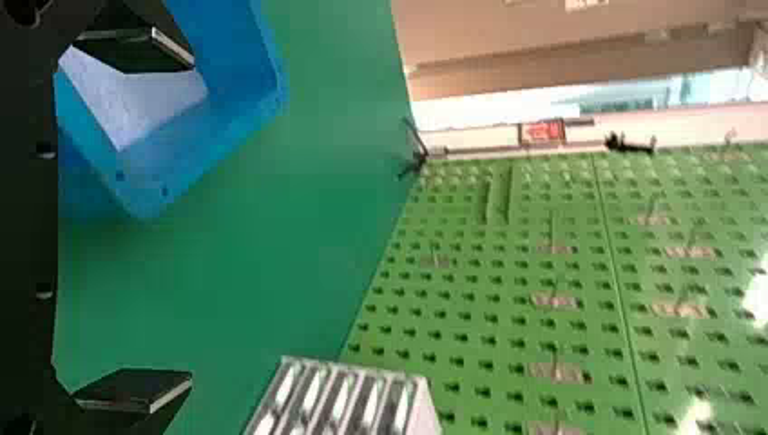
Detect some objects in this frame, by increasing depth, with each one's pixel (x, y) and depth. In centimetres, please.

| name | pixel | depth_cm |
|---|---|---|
| blue plastic bin | [131, 144] | 35.4 |
| metal pegboard hook | [555, 370] | 63.0 |
| green pegboard | [587, 294] | 73.1 |

